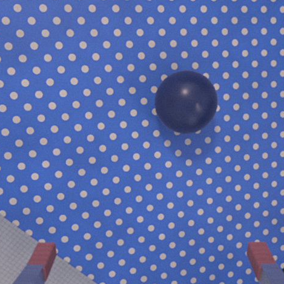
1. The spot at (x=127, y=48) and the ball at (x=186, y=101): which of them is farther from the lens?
The spot at (x=127, y=48), it's more distant.
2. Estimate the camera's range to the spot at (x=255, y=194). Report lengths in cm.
Roughly 40.5 centimeters from the viewpoint.
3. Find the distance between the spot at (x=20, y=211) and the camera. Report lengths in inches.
Close to 14.1 inches.
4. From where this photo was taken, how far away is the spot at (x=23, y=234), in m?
1.223 meters, roughly.
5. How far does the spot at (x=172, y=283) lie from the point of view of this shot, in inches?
The camera is 15.6 inches from the spot at (x=172, y=283).
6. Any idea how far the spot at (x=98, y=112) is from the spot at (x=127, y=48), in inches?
Straight line: 3.1 inches.
